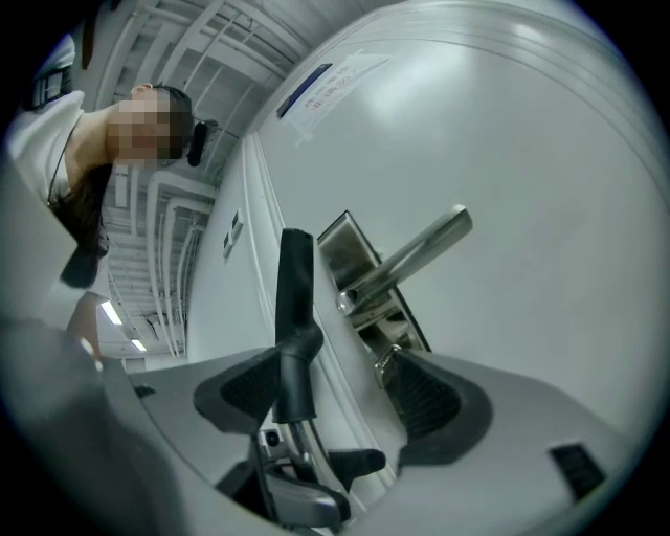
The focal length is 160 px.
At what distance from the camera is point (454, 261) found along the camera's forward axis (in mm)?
137

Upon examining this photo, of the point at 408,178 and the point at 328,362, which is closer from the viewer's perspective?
the point at 408,178

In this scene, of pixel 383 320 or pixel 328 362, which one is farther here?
pixel 328 362

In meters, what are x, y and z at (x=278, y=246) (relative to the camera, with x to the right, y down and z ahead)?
(-0.117, -0.048, 0.315)

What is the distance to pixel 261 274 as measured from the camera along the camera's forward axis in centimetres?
31.2

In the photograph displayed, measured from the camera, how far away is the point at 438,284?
0.477 ft

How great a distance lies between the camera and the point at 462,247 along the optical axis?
13.3cm

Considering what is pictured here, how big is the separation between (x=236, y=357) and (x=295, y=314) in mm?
102

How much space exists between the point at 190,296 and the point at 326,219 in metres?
2.290

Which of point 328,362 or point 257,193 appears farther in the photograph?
point 257,193

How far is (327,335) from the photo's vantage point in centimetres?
22.8

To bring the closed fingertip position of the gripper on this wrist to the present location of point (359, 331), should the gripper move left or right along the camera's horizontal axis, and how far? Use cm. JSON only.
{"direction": "right", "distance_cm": 3.6}

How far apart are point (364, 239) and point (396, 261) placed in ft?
0.292

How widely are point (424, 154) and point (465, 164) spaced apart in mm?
52

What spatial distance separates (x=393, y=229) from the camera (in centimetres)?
18.0

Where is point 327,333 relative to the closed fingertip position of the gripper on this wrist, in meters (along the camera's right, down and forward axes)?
(-0.006, 0.043, 0.122)

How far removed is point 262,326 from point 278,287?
0.238 m

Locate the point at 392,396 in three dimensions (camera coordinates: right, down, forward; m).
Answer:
(0.063, 0.141, 0.142)

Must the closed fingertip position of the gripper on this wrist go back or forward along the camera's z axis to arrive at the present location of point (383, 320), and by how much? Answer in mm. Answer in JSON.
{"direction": "forward", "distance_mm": 59}

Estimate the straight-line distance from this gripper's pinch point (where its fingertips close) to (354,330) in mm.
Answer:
103

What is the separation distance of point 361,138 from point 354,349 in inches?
12.86

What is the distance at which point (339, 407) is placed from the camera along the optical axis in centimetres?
19.2

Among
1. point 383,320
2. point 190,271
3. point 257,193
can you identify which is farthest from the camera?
point 190,271

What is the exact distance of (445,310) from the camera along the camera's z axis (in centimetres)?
13.8

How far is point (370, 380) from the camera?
0.179 m

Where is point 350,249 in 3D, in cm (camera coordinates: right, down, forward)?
(1.9, -2.6, 20.4)

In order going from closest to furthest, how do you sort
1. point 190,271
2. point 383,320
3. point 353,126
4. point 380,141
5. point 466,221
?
point 466,221, point 383,320, point 380,141, point 353,126, point 190,271
